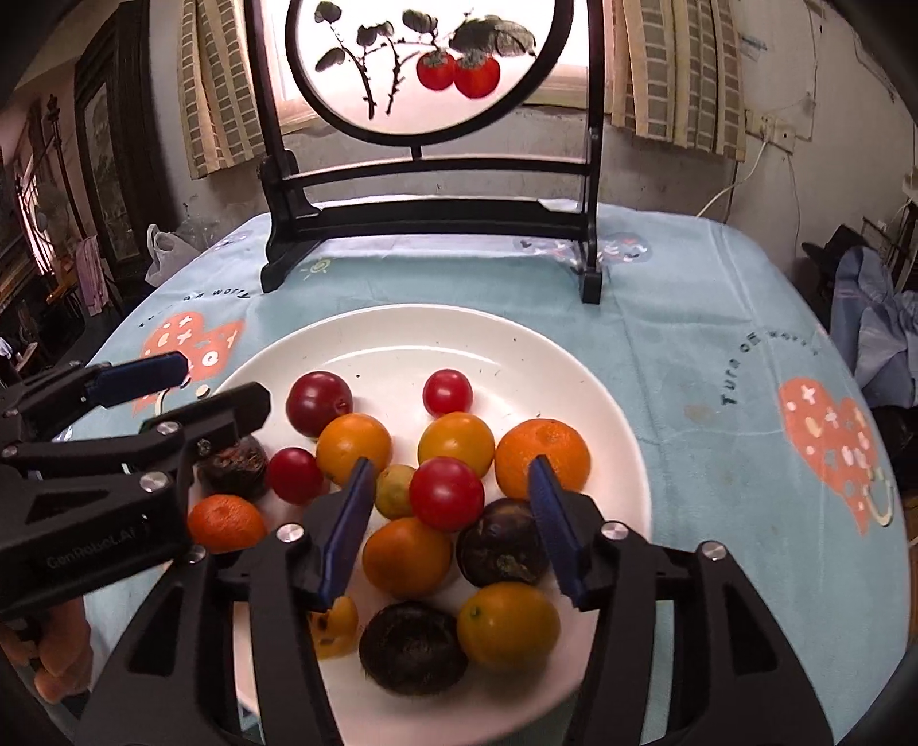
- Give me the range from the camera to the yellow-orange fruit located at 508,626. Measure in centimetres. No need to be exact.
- Roughly 9 centimetres from the viewpoint.
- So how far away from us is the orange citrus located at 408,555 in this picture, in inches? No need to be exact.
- Close to 5 inches.
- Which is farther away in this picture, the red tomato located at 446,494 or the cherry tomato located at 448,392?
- I think the cherry tomato.
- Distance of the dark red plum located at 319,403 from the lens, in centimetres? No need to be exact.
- 18 centimetres from the camera.
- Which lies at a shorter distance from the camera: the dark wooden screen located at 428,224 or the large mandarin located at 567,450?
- The large mandarin is in front.
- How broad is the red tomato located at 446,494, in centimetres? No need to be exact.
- 3 centimetres
